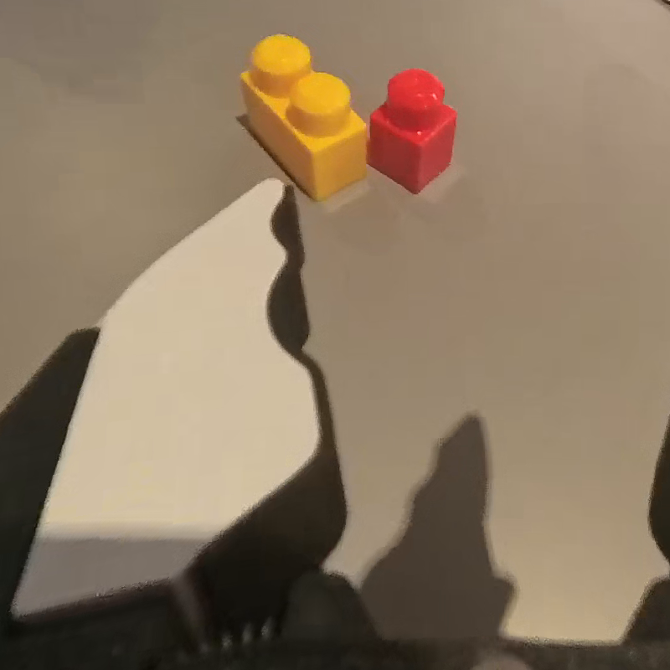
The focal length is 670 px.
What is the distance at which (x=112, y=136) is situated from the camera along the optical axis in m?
0.37

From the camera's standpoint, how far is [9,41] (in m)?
0.41

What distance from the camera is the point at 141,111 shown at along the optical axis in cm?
38.0

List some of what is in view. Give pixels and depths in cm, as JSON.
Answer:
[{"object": "yellow block", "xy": [303, 115], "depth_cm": 30.5}]

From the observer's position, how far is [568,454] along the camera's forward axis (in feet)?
0.91

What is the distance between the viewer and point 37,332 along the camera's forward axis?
321 millimetres

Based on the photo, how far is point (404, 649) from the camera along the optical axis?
56mm

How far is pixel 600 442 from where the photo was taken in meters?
0.28

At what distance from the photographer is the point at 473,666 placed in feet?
0.18
